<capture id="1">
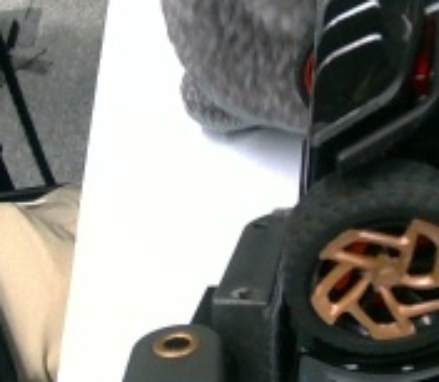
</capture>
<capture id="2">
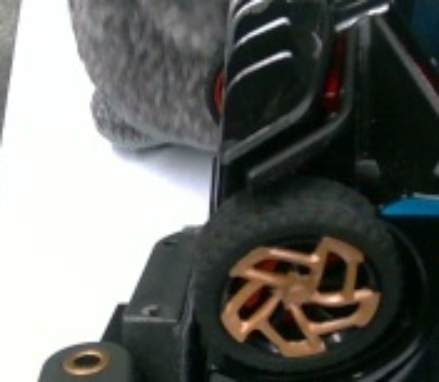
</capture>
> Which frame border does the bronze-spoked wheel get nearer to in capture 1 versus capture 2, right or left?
right
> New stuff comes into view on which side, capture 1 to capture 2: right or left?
right
